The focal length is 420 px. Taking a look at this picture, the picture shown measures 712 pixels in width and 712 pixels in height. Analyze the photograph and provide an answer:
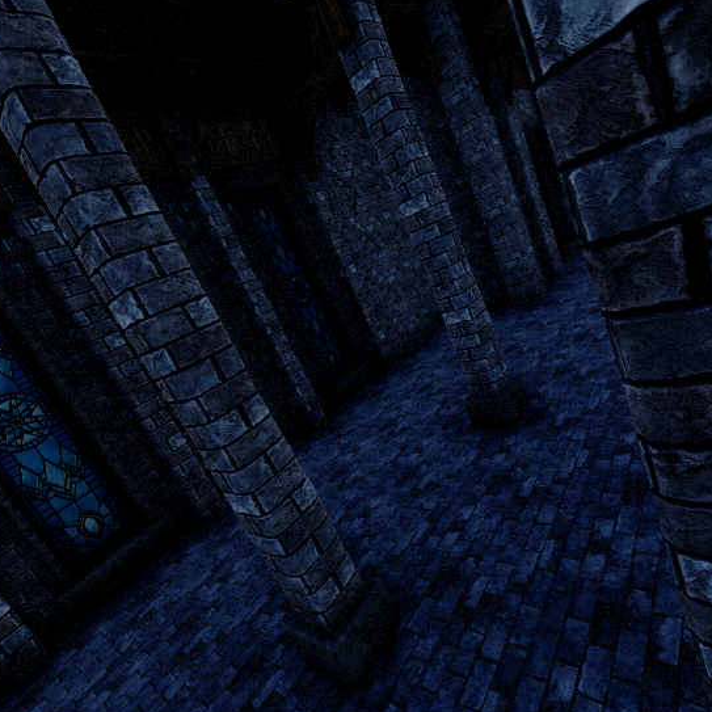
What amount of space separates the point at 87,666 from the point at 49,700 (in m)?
0.43

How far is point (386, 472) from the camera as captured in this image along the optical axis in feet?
21.4

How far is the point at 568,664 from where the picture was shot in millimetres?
2853

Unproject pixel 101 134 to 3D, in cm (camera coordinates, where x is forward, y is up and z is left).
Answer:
(282, 141, 161)

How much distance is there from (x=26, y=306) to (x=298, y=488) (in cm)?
578

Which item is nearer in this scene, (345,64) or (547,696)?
(547,696)

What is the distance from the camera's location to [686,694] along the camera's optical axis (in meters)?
2.40

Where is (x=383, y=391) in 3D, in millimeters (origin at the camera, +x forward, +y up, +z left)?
(10279, -879, -708)

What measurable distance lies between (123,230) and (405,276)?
10.7 m

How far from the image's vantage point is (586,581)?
337 cm

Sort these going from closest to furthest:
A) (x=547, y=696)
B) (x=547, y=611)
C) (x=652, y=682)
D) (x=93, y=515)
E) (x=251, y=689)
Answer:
1. (x=652, y=682)
2. (x=547, y=696)
3. (x=547, y=611)
4. (x=251, y=689)
5. (x=93, y=515)

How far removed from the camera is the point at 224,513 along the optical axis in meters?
7.73

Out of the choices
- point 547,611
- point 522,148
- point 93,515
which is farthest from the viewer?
point 522,148

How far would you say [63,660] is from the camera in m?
5.67

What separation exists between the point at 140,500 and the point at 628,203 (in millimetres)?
7896

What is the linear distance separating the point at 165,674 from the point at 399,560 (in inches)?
111

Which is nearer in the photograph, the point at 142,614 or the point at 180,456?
the point at 142,614

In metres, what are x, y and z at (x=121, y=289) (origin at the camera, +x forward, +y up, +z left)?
(2.83, 0.43, 1.51)

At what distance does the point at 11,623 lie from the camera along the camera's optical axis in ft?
18.6

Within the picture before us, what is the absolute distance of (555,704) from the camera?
266 cm

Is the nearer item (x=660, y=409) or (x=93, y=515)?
(x=660, y=409)

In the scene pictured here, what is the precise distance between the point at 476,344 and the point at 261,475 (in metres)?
3.90

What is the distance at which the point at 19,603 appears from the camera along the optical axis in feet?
19.5
